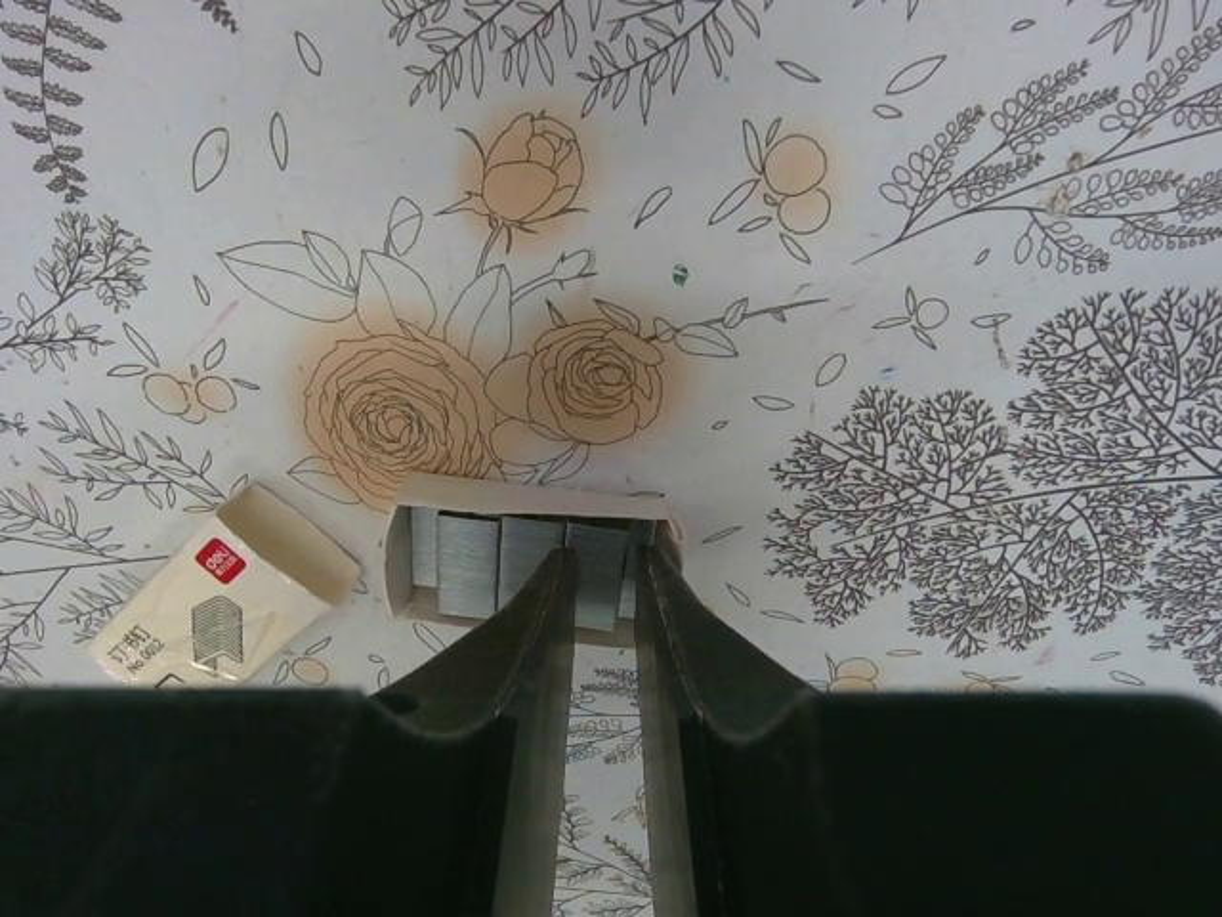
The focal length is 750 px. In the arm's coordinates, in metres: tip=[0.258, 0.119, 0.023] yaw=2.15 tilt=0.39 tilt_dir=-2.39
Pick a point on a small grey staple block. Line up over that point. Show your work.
Small grey staple block: at (468, 543)
Spot straight below the gripper: (606, 549)
Gap right in the picture ≈ -0.027 m
Gap up in the picture ≈ 0.002 m
Picture right, in the arm's axes = (cos(yaw), sin(yaw)) = (cos(2.15), sin(2.15)) = (-0.547, 0.837)
Picture up, in the arm's axes = (-sin(yaw), cos(yaw)) = (-0.837, -0.547)
Move = gap right × picture right + gap up × picture up = -0.027 × (-0.547, 0.837) + 0.002 × (-0.837, -0.547) = (0.013, -0.024) m
Target = tip + move = (0.258, 0.119) + (0.013, -0.024) = (0.271, 0.095) m
Length of the move = √(0.013² + (-0.024)²) = 0.027 m
Lined up before the move (within 0.02 m)? 0.027 ≥ 0.02, so no
